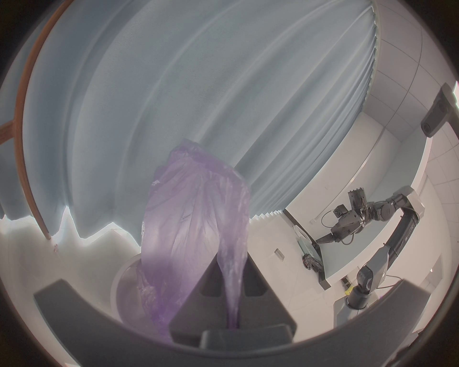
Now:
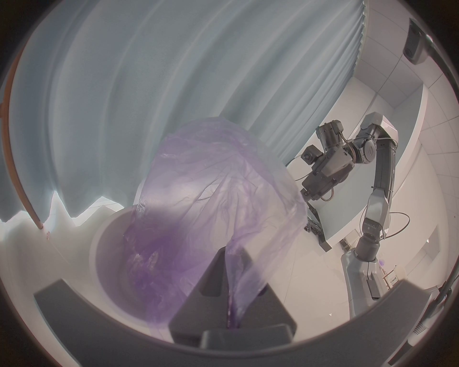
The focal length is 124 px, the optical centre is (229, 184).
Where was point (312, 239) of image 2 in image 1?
[312, 276]
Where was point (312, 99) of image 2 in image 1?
[321, 140]
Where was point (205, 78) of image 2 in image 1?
[224, 131]
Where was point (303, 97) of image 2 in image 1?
[313, 140]
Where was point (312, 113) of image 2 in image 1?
[320, 152]
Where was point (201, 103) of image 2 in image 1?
[218, 155]
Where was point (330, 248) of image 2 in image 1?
[329, 286]
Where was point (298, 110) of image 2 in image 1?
[308, 152]
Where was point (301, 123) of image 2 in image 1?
[309, 162]
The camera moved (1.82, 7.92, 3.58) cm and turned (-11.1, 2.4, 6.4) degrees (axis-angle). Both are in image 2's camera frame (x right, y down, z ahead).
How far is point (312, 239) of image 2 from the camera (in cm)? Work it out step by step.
Same point in image 1: (312, 276)
Lens distortion: too large to triangulate
Depth ≈ 116.8 cm
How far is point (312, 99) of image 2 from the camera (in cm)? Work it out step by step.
Same point in image 1: (321, 140)
Lens distortion: too large to triangulate
Depth ≈ 78.7 cm
